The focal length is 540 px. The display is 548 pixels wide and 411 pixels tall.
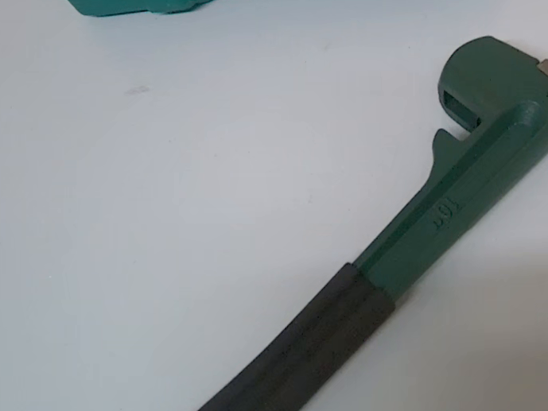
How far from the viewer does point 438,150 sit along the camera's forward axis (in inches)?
8.79

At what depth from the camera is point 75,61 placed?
32.5 centimetres

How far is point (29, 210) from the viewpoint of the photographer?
278 millimetres

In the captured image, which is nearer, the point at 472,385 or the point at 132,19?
the point at 472,385

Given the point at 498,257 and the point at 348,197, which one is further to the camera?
the point at 348,197

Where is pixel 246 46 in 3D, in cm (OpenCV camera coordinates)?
(-1.2, -7.9, 29.6)

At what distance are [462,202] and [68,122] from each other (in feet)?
0.650

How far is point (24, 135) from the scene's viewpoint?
305mm

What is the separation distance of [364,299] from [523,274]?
0.061 metres

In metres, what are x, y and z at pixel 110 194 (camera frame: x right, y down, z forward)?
(-0.067, -0.006, 0.269)

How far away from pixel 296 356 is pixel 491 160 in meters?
0.104

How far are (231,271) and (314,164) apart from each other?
0.055 metres

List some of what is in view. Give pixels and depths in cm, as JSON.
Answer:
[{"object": "green wrench", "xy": [464, 184], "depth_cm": 20.8}]

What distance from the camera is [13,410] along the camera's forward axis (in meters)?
0.229

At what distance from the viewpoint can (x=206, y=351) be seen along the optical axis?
21.5cm

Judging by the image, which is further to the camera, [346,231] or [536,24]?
[536,24]

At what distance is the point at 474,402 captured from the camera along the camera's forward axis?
175 millimetres

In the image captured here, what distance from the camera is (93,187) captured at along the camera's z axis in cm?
27.5
